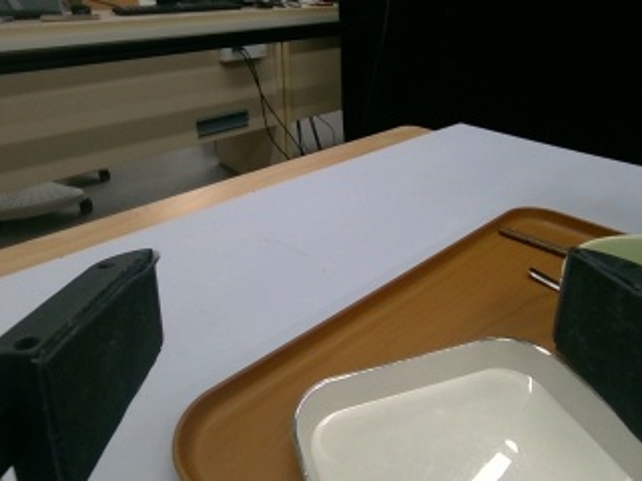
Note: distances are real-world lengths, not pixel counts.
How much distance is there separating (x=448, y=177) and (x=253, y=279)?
11.25 inches

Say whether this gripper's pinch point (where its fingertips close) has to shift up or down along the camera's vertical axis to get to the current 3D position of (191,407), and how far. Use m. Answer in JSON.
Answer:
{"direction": "down", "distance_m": 0.079}

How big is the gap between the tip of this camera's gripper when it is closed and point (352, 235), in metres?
0.287

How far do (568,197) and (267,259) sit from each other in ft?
1.075

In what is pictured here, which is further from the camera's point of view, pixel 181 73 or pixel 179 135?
pixel 179 135

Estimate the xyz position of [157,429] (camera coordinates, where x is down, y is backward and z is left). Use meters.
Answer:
(0.100, -0.225, 0.086)

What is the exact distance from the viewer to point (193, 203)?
49.8cm

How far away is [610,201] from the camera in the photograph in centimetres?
45.3

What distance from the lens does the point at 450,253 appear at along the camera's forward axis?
1.166 feet

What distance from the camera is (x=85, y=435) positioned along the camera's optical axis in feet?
0.217

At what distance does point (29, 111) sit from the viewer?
1134mm

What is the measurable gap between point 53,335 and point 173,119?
1476mm

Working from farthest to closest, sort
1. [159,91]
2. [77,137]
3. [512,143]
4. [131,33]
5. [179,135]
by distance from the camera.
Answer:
[179,135] > [159,91] > [77,137] > [131,33] > [512,143]

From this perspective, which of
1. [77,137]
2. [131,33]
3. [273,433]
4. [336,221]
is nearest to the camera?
[273,433]

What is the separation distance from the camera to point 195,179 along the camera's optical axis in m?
2.035

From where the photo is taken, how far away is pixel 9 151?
3.758 feet

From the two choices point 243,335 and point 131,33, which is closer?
point 243,335

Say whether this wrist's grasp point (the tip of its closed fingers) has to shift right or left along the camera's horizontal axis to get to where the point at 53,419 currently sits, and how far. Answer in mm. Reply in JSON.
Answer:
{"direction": "left", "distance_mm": 44}

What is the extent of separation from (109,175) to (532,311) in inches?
81.66

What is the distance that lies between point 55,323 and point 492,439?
217 millimetres

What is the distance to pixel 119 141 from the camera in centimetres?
132.7

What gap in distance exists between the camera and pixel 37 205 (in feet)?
5.219

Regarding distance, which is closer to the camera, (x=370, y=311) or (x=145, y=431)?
(x=145, y=431)

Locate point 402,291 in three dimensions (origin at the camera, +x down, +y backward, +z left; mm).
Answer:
(37, -320, -59)

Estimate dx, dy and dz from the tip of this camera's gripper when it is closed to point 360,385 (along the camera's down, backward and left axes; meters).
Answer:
(0.070, -0.119, -0.014)

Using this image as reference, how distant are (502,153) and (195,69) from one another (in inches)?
43.53

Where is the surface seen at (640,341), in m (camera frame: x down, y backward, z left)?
(0.017, -0.075, -0.054)
